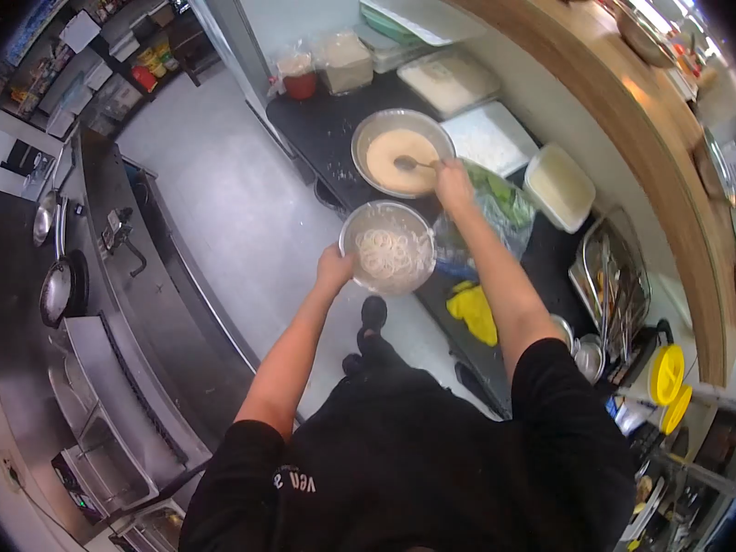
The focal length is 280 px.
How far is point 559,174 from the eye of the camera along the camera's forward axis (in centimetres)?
60.5

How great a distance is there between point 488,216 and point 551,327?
1.236 feet

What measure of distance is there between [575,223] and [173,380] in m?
1.176

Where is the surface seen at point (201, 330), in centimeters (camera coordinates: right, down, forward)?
(-65.7, 21.1, 96.4)

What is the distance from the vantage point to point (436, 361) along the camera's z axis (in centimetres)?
137.9

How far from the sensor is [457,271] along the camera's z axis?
0.607 m

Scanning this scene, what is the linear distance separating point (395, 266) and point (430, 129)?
34.6cm

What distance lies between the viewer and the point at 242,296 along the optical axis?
1.329m

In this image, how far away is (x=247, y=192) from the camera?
1.421 meters

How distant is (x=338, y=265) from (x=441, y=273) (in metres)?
0.248

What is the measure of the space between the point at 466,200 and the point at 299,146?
0.466 metres

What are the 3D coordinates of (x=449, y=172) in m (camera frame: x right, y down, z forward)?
(0.147, -0.187, 0.472)

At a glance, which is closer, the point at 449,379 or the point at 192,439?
the point at 192,439

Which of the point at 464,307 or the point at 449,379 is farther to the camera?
the point at 449,379

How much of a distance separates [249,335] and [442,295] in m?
0.983

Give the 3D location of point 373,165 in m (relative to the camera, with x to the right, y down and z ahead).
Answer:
(0.013, -0.258, 0.629)

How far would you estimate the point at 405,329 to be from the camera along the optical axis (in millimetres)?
1527

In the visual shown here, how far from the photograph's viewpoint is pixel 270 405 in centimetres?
32.0

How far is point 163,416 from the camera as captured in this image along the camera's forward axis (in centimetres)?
54.8

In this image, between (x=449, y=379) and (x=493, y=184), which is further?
(x=449, y=379)

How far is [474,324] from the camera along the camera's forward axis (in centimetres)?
59.4
